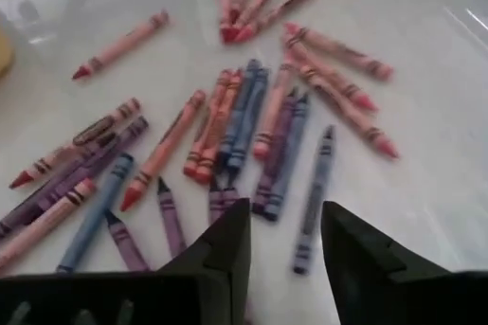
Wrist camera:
For someone standing behind the camera and facing the same way, is the blue-purple crayon @ (302, 261) to their right or left of the pink-magenta crayon @ (142, 32)?

right

Using a heat-style depth colormap where near is light and far is dark, would the blue-purple crayon @ (302, 261) or the pink-magenta crayon @ (142, 32) be the darker patch? Answer the blue-purple crayon @ (302, 261) or the pink-magenta crayon @ (142, 32).

the pink-magenta crayon

When adding a border on one side to centre the pink-magenta crayon @ (142, 32), which side gets the border, left or right?

left

